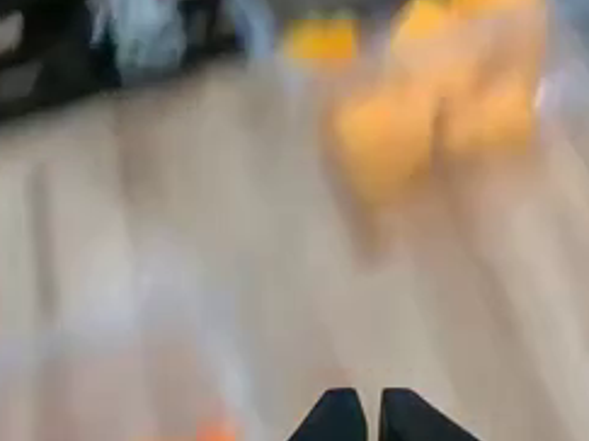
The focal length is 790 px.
estimated depth of pixel (x=573, y=427) (cm): 43.0
Euclidean pixel (x=573, y=427)–pixel (x=83, y=168) (cm): 38.2
pixel (x=233, y=119) depth from viewpoint (cm): 59.2
pixel (x=52, y=6) depth from viewpoint (cm): 55.9
farther one between pixel (x=561, y=54) and pixel (x=49, y=59): pixel (x=49, y=59)
proximity winner pixel (x=86, y=417) vs pixel (x=83, y=168): pixel (x=86, y=417)
